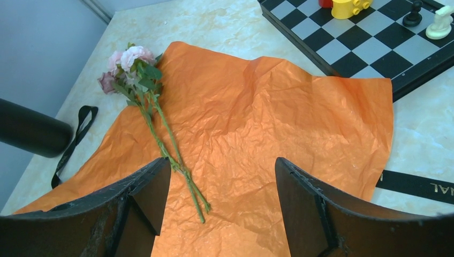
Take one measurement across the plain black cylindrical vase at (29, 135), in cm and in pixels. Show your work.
Real size ~ 9.4 cm
Endpoints: (24, 150), (38, 112)
Apparent size = sqrt((38 - 24)**2 + (150 - 112)**2) = 40 px
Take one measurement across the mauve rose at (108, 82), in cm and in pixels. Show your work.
Real size ~ 5.4 cm
Endpoints: (103, 72), (112, 91)
Apparent size = sqrt((112 - 103)**2 + (91 - 72)**2) = 21 px
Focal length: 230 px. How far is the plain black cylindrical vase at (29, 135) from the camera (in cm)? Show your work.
Distance = focal length * real size / apparent size = 230 * 9.4 / 40 = 54.0 cm
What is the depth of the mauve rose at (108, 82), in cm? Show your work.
Distance = focal length * real size / apparent size = 230 * 5.4 / 21 = 59.1 cm
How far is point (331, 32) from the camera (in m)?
0.364
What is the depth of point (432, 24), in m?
0.290
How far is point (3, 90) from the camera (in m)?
0.618
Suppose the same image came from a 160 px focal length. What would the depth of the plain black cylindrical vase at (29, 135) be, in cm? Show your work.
Distance = focal length * real size / apparent size = 160 * 9.4 / 40 = 37.6 cm
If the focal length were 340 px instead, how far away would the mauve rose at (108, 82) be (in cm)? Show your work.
Distance = focal length * real size / apparent size = 340 * 5.4 / 21 = 87.4 cm
